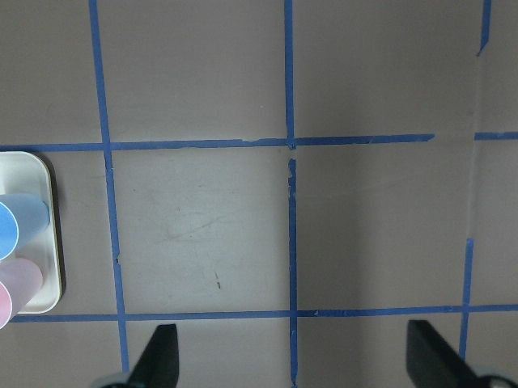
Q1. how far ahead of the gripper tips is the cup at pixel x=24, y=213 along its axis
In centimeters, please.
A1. 30.1 cm

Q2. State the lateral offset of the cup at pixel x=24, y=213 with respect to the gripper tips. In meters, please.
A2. 0.303 m to the left

